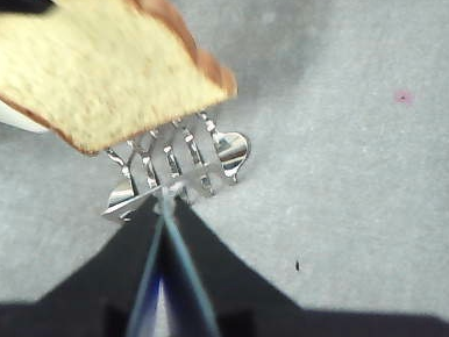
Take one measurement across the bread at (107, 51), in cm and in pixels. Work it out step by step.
Real size ≈ 9.2 cm
Opposite edges: (32, 117), (166, 0)
Size in the image = √((166 - 32)² + (117 - 0)²) = 178 px
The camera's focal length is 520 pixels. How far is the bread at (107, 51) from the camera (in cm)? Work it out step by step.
Distance = focal length × real size / size in the image = 520 × 9.2 / 178 = 26.9 cm
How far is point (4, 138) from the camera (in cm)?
47.9
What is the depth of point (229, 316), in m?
0.069
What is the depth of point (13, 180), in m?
0.453
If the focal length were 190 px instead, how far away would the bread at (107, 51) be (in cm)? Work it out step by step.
Distance = focal length × real size / size in the image = 190 × 9.2 / 178 = 9.8 cm
